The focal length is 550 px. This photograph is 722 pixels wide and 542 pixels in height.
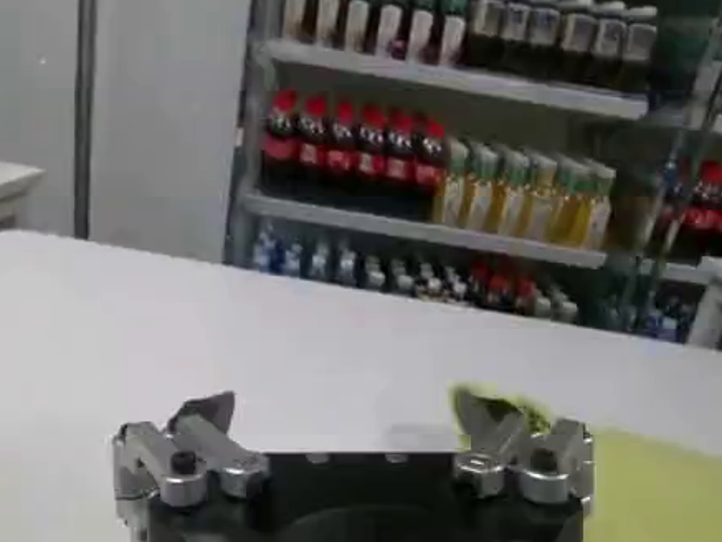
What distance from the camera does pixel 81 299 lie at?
0.488 meters

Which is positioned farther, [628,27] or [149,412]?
[628,27]

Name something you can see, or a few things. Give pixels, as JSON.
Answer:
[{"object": "T-shirt", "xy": [676, 498]}]

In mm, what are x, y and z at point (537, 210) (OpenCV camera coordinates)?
(422, -146, 1354)

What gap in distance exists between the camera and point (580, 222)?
4.505 feet

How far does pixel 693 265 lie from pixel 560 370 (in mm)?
968

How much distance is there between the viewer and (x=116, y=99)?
1.775m

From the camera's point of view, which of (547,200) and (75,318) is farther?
(547,200)

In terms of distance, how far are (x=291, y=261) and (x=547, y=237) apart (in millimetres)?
636

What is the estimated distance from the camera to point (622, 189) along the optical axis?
136.7cm

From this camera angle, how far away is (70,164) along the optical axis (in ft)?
5.998

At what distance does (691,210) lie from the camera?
1387mm

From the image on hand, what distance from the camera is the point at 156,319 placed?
478mm

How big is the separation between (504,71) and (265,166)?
61.1 cm

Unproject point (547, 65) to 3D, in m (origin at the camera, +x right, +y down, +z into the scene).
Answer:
(0.435, -0.483, 1.317)

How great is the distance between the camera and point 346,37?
1.253 meters

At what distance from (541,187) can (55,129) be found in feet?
5.172

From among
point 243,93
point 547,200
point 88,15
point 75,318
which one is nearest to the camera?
point 75,318
